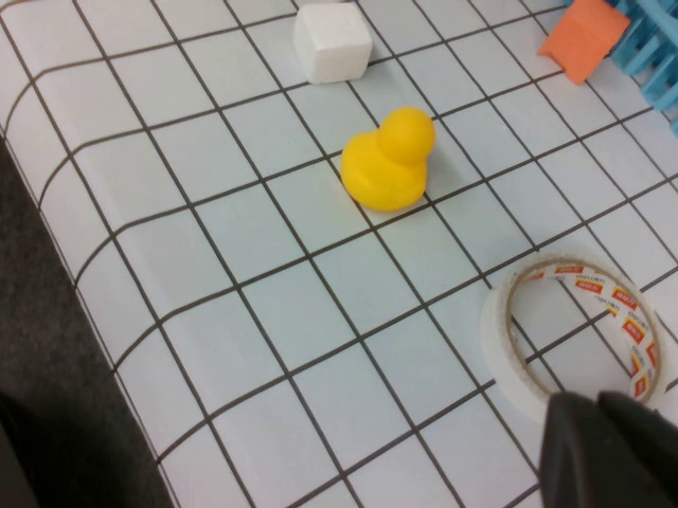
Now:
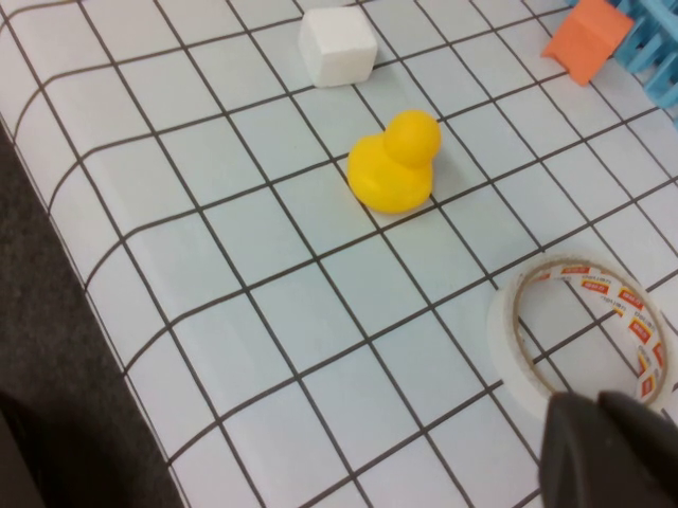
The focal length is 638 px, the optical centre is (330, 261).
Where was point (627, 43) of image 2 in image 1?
[624, 44]
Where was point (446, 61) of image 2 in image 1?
[442, 59]
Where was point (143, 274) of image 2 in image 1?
[133, 271]
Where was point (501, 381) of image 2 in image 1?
[494, 380]
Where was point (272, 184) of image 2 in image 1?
[265, 181]
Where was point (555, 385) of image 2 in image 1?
[547, 385]
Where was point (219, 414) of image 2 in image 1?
[209, 412]
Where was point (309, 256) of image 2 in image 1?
[302, 254]
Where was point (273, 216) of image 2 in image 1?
[266, 213]
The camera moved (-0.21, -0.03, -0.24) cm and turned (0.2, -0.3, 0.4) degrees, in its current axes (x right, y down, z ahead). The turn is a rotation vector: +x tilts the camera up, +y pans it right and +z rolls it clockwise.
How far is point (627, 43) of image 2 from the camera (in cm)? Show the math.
In image 1: (624, 44)
Lens distortion: small
Corrected for the turn = (624, 44) rotated by (-0.2, 0.3, -0.4) degrees = (626, 44)
Parallax in x = 626 - 627 = -1 px, too small to triangulate
Depth by eye ≈ 43.7 cm
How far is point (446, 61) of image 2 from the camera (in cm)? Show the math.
In image 1: (442, 59)
Lens distortion: small
Corrected for the turn = (442, 59) rotated by (-0.2, 0.3, -0.4) degrees = (444, 60)
Parallax in x = 444 - 446 = -2 px, too small to triangulate
Depth by eye ≈ 40.6 cm
